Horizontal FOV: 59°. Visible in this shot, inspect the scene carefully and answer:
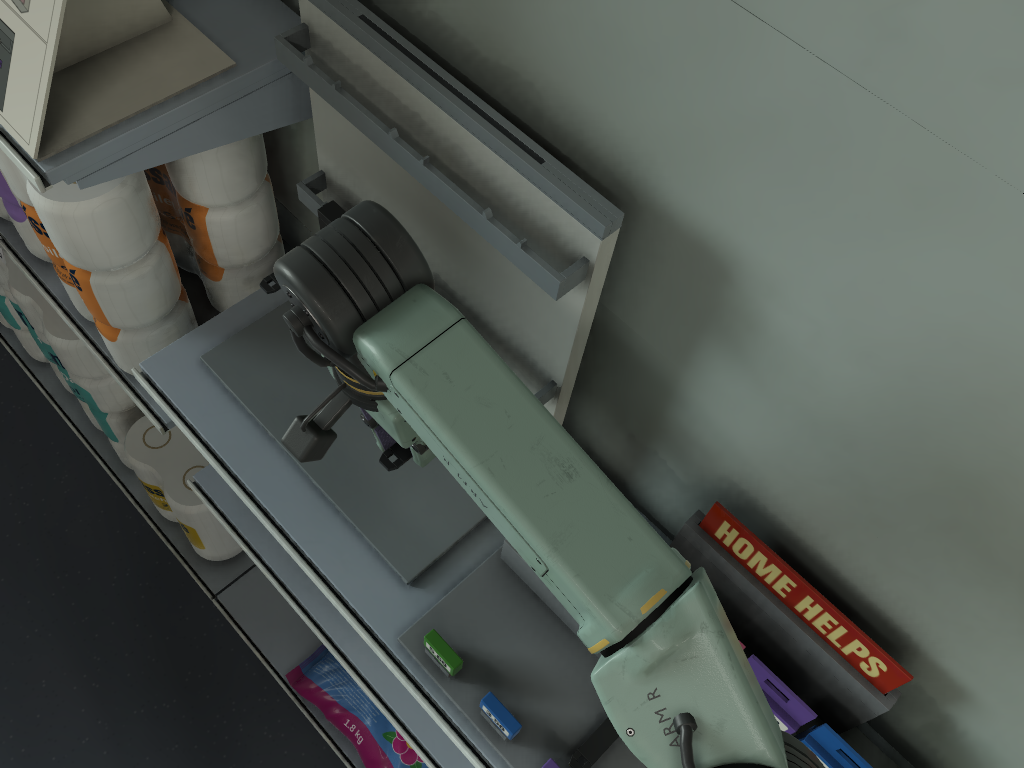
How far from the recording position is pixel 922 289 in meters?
0.52

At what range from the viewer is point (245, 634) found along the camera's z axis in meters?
1.50

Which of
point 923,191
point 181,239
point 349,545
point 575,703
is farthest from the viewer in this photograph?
point 181,239

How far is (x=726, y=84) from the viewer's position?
0.54 m

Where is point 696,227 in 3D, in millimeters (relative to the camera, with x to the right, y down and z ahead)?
(129, -109, 630)

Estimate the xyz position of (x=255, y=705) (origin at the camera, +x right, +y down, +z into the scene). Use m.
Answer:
(-0.441, 0.552, 1.547)

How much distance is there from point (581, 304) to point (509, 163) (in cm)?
11.9

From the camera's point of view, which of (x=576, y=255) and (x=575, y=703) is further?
(x=575, y=703)

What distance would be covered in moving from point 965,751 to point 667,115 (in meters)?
0.58

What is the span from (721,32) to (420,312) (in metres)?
0.24

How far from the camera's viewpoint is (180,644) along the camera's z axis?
1.59 m

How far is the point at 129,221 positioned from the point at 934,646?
32.25 inches

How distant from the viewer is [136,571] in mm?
1647

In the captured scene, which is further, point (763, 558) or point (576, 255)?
point (763, 558)

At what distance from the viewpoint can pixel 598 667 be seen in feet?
1.47

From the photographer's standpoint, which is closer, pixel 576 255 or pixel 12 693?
pixel 576 255

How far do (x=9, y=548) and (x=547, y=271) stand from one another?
4.707ft

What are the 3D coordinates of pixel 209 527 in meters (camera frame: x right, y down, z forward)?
(-0.475, 0.225, 1.415)

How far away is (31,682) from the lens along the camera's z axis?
5.026 feet

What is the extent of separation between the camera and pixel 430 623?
0.84 meters

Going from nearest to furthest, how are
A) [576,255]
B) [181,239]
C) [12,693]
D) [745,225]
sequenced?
[745,225], [576,255], [181,239], [12,693]

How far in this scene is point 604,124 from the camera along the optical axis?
639 millimetres

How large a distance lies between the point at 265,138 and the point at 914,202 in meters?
0.83
